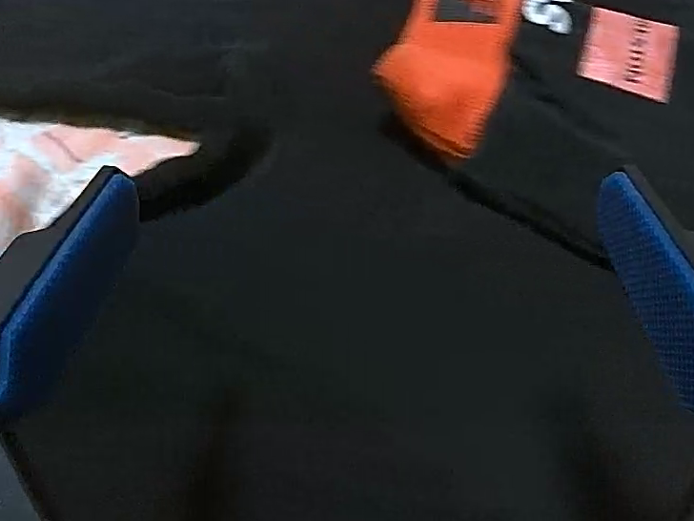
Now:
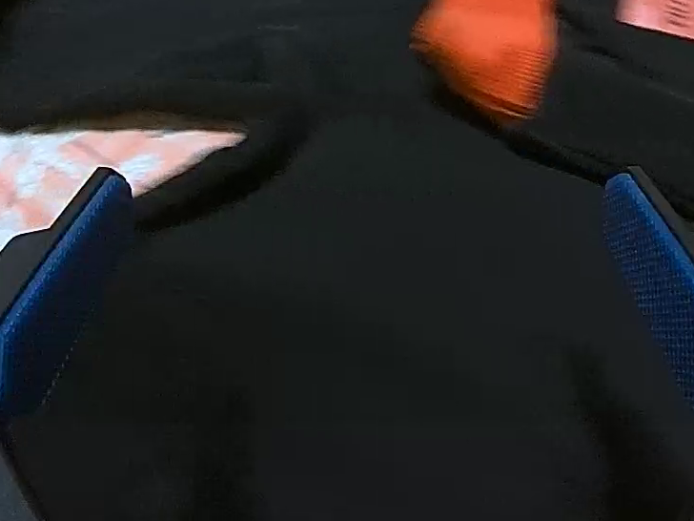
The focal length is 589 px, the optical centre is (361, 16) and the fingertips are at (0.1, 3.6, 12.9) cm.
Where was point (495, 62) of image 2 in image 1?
[446, 102]
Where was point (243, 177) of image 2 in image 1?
[196, 185]
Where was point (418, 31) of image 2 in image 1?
[379, 64]
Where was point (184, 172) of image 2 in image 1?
[142, 174]
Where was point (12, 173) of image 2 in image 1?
out of view
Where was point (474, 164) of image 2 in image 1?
[414, 198]
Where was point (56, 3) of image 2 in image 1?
out of view
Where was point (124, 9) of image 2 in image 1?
[104, 10]
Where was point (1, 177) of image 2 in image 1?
out of view
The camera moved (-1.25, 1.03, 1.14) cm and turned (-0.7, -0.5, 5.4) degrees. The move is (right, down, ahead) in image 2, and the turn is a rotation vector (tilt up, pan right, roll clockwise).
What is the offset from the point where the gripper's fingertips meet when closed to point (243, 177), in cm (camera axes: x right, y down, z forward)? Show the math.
In image 1: (196, 185)
Lens distortion: too large to triangulate
Depth ≈ 19.5 cm
Right of the camera ≈ -4.1 cm
Down from the camera ≈ 5.5 cm
Offset = (right, down, depth) − fingertips = (-4.1, 5.5, 19.5) − (0.1, 3.6, 12.9) = (-4.2, 1.9, 6.6) cm
Between the fingers? no
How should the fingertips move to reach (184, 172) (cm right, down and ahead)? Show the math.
In image 1: (142, 174)
Lens distortion: too large to triangulate
Depth ≈ 19.0 cm
Right of the camera ≈ -6.1 cm
Down from the camera ≈ 5.3 cm
Offset = (right, down, depth) − fingertips = (-6.1, 5.3, 19.0) − (0.1, 3.6, 12.9) = (-6.2, 1.7, 6.1) cm
Between the fingers? no
